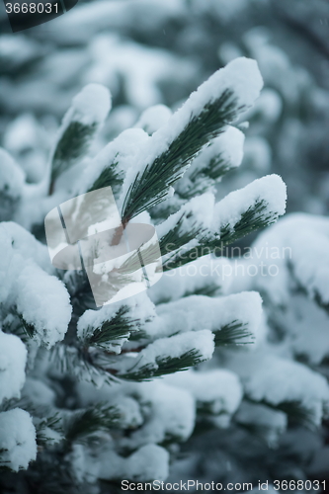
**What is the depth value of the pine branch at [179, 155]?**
About 34.7 cm from the camera.

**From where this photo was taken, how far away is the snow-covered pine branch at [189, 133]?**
About 33.8 cm from the camera.

